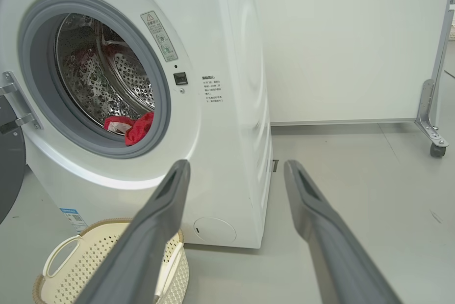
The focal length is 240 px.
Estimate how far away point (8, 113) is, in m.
0.505
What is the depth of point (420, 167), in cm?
82.1
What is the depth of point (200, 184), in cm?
53.2
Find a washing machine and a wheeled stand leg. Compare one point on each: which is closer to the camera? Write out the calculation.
Washing machine: at (84, 46), depth ≈ 64.0 cm
Wheeled stand leg: at (422, 121), depth ≈ 93.5 cm
Compare the depths: 64.0 < 93.5
Closer: washing machine
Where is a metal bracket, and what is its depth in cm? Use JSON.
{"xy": [25, 116], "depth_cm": 53.6}
